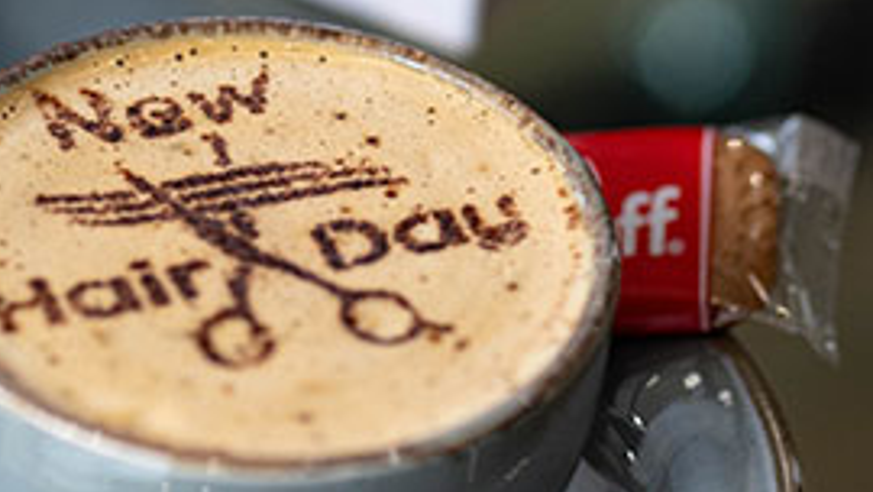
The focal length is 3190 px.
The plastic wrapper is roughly 33 millimetres across.
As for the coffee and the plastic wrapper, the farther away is the plastic wrapper.
